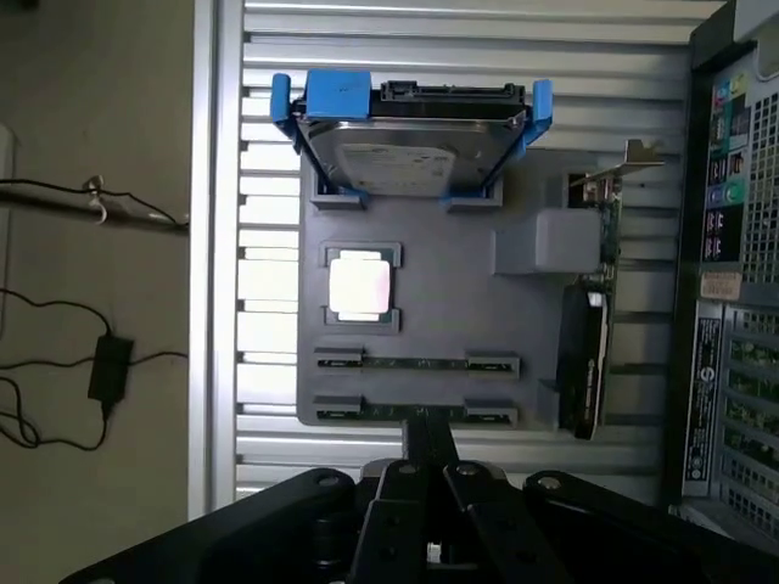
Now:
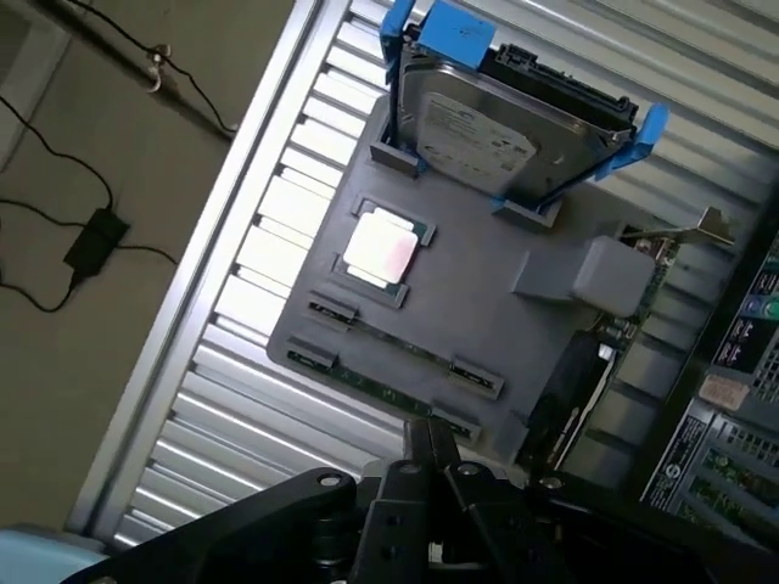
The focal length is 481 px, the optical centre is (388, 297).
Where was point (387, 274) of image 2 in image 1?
[375, 306]
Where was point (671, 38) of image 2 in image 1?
out of view
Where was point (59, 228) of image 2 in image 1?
[71, 369]
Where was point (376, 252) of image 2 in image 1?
[357, 291]
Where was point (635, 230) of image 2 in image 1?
[579, 176]
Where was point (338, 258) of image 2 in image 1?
[326, 310]
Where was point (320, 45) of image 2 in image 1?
[231, 128]
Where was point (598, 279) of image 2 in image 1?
[553, 252]
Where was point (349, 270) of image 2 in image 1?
[341, 317]
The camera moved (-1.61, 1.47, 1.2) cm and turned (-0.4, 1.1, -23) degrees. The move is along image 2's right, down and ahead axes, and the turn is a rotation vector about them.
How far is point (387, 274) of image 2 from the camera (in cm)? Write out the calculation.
In image 1: (375, 306)
Lens distortion: small
With the camera's turn undone = (375, 306) rotated by (0.4, -1.1, 23) degrees = (364, 295)
Shift in x = 364 - 387 = -23 px
Pixels from centre = 364 - 388 = -24 px
Depth = (focal length * move right - pixels from centre * move ahead) / shift = (481 * (-1.61) - (-24) * 1.2) / (-23) = (-774.41 - (-28.8)) / (-23) = -745.61 / (-23) = 32.4 cm
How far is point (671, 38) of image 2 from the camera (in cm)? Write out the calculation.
In image 1: out of view, so can't triangulate
Estimated depth: about 34.1 cm
